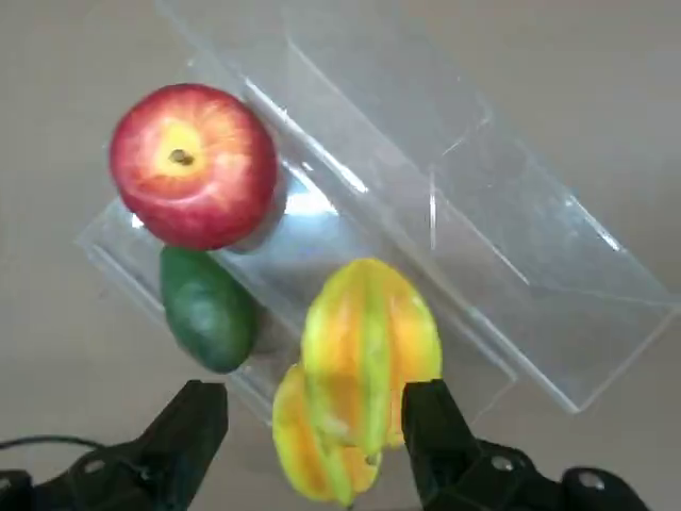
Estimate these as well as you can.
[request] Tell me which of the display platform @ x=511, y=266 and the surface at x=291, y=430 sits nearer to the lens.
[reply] the surface at x=291, y=430
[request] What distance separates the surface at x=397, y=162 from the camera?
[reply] It's 343 mm away.
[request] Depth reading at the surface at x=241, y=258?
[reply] About 323 mm from the camera.
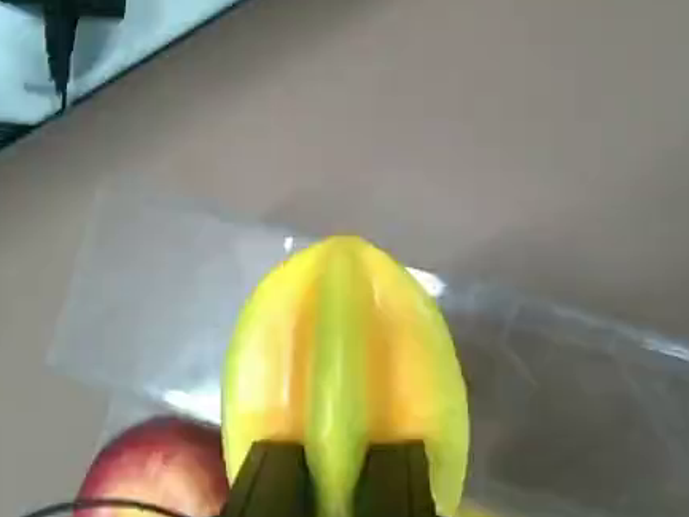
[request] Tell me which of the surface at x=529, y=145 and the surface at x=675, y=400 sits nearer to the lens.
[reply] the surface at x=675, y=400
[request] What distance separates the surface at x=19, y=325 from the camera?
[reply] It's 407 mm away.
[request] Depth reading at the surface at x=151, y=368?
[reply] About 235 mm from the camera.
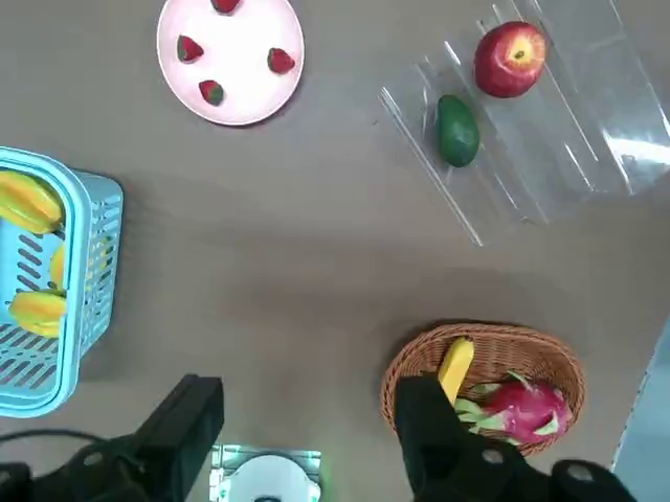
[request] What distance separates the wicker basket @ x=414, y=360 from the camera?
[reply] It's 675 mm away.
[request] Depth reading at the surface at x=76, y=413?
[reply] About 697 mm from the camera.
